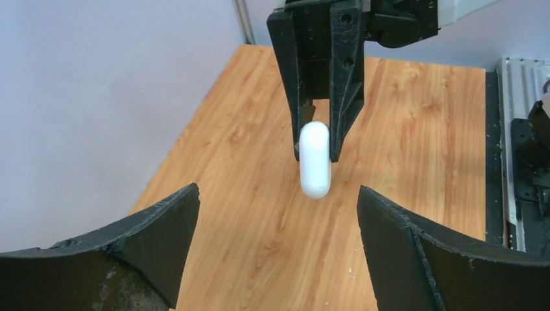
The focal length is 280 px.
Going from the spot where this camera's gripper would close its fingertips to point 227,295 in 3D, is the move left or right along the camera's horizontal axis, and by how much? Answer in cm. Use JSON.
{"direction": "left", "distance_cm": 9.3}

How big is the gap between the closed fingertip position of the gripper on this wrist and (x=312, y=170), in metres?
0.086

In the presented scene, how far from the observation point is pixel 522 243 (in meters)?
0.480

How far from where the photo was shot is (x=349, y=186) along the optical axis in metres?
0.590

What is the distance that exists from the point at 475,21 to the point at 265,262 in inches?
29.22

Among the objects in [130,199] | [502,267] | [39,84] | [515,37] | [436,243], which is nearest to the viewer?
[502,267]

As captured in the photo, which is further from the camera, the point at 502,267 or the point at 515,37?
the point at 515,37

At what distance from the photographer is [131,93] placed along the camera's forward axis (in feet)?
1.894

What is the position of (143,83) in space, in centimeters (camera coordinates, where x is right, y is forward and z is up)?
(-29.4, 59.8, 16.1)

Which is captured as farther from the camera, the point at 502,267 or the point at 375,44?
the point at 375,44

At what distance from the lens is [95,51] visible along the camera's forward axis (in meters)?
0.489

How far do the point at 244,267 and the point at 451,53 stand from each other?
75.5 centimetres

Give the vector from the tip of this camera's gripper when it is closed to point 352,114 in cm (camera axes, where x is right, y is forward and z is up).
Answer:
(6.9, 11.2, 5.8)

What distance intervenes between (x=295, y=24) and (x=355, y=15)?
4.8 centimetres

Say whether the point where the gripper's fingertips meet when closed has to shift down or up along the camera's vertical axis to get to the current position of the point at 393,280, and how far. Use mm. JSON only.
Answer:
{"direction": "down", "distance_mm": 27}

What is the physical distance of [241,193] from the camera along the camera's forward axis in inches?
24.38

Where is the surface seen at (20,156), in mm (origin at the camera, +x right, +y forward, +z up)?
(-392, 419, 3)

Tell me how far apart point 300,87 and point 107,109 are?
1.490 feet

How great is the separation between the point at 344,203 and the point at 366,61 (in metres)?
0.442

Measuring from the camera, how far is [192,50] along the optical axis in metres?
0.721

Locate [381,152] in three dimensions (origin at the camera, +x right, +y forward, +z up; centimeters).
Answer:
(22.6, 62.2, 1.2)

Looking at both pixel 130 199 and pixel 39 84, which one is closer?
pixel 39 84

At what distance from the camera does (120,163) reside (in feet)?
1.917

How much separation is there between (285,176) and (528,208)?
46.3 centimetres

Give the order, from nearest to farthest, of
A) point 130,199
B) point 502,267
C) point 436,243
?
point 502,267
point 436,243
point 130,199

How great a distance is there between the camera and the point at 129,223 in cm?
9.0

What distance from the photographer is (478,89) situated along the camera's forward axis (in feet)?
2.219
